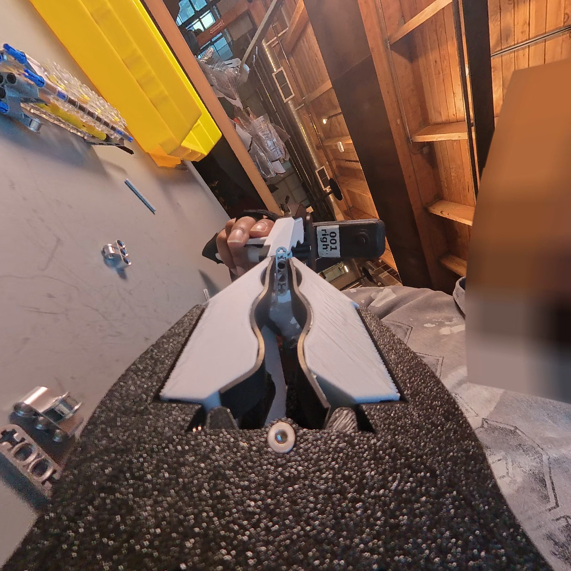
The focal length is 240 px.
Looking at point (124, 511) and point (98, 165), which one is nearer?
point (124, 511)

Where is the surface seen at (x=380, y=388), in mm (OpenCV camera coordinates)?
(26, 29, 66)

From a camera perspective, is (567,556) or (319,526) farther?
(567,556)

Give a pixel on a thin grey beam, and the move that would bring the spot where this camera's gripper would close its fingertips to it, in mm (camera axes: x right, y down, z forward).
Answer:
(281, 278), offset (-3, 10, -8)

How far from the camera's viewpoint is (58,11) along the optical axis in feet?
0.913

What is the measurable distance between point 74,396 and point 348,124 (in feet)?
16.284

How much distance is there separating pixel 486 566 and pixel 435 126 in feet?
15.208

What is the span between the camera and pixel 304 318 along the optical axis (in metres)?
0.101

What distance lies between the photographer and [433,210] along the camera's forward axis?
13.239 ft

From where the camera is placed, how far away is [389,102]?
11.001 ft

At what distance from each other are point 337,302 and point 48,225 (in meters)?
0.176

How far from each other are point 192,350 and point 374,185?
4.997 metres

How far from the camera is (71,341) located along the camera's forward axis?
12.1 cm

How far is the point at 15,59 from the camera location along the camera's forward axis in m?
0.151

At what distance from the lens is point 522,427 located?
0.735 ft

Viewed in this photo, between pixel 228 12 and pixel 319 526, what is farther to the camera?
pixel 228 12

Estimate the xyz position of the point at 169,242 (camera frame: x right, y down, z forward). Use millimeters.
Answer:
(-132, -48, 271)

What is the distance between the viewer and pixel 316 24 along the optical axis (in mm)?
3411
